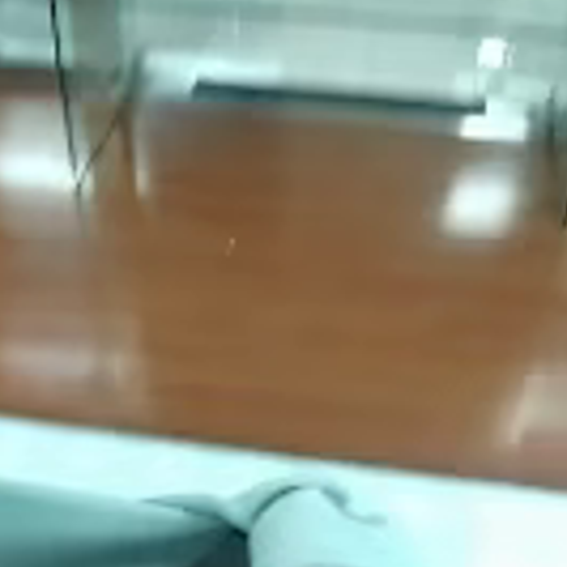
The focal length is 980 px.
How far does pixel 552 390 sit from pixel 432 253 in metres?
0.25

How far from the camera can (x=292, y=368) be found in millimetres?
1021

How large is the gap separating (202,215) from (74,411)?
14.19 inches

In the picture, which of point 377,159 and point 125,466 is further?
point 377,159

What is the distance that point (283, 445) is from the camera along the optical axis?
36.83 inches

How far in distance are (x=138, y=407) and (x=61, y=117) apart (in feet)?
1.95

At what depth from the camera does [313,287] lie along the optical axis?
1.13 m

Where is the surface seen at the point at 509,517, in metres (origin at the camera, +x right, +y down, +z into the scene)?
(0.204, 0.212, 0.873)

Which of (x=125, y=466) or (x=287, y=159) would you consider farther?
(x=287, y=159)

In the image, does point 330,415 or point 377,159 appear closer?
point 330,415

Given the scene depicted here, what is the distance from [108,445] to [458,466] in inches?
13.19

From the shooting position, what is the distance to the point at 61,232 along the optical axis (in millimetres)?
1198

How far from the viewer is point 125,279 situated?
1132 mm

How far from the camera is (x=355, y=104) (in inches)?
57.71

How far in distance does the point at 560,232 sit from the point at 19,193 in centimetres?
68.5

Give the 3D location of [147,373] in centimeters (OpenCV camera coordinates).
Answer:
(-14.2, 9.3, 101.1)

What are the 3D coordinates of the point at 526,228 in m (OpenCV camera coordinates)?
(0.303, -0.068, 1.236)

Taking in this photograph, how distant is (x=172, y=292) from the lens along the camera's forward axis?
3.661 ft

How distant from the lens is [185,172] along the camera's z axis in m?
1.31

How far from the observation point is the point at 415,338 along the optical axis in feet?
3.49

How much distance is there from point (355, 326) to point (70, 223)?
39.0cm
